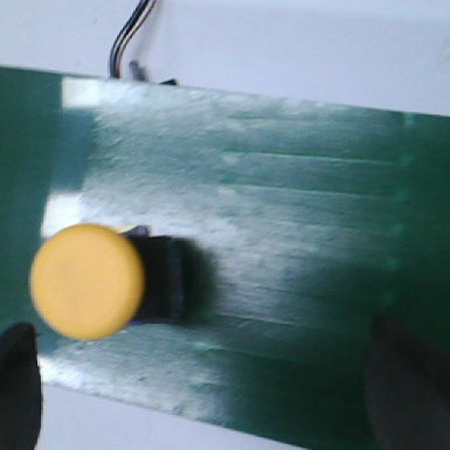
the yellow button grasp width: 0.04 meters
